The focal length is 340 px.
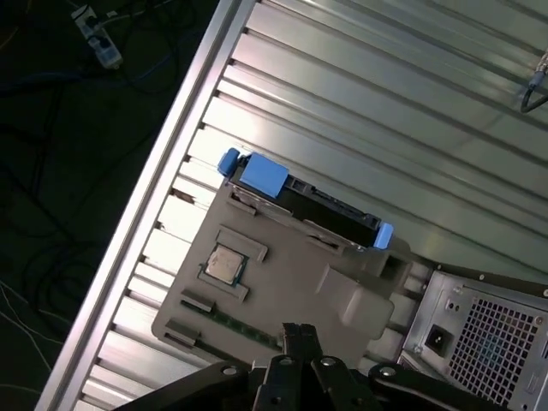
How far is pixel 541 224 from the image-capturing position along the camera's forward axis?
384mm

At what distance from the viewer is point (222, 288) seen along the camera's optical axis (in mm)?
352

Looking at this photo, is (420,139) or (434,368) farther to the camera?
(420,139)

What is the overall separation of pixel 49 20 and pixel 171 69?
0.45 m

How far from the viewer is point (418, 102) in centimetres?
38.4

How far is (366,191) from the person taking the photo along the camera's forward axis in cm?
37.8

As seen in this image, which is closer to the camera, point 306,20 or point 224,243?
point 224,243

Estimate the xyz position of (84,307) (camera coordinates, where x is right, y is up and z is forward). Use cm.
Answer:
(-20.4, -10.5, 36.1)

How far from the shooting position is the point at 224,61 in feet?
1.23

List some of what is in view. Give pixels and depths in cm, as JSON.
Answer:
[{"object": "grey parts holder", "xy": [282, 292], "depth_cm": 36.3}, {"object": "disk", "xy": [333, 211], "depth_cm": 21.9}, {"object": "processor chip", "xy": [224, 265], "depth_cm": 35.3}]

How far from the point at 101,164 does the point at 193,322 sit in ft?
3.27

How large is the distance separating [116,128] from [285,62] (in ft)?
3.21

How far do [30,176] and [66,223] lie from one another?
201mm

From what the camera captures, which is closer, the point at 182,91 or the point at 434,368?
the point at 434,368

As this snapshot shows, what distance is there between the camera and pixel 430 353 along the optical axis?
1.101 ft

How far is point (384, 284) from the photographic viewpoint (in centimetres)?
36.8

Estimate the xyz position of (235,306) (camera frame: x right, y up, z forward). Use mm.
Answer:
(-41, -103, 360)

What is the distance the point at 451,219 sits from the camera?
1.248ft
